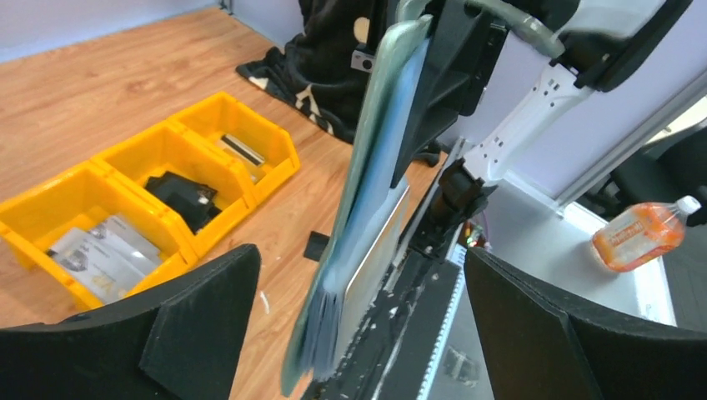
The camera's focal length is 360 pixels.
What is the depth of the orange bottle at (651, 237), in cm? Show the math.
Physical span ≈ 10.8 cm
Endpoints: (635, 205), (660, 255)
Span in pixels = √((660 − 635)² + (255 − 205)²) = 56 px
Depth = focal length × physical span ÷ span in pixels = 360 × 10.8 ÷ 56 = 69.4 cm
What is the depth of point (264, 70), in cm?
79.8
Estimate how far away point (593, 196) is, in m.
2.409
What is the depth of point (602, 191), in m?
2.372
